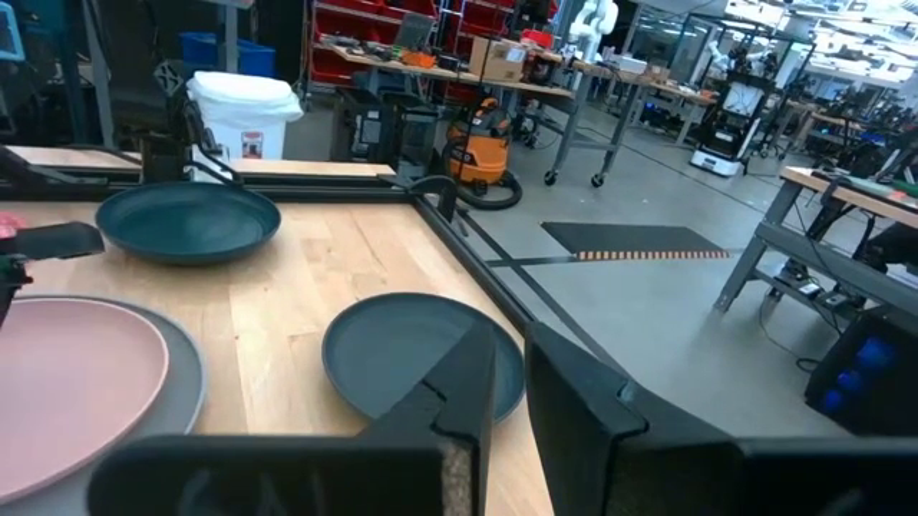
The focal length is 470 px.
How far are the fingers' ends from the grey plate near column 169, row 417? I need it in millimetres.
I estimate 328 millimetres.

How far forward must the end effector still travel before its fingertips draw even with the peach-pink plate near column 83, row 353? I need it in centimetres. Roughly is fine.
22 centimetres or so.

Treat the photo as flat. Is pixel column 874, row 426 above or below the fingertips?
In the photo, pixel column 874, row 426 is below the fingertips.

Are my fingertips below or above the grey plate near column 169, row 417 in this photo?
In the photo, the fingertips are above the grey plate near column 169, row 417.

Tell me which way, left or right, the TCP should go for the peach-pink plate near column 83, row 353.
Pretty sure it's left.

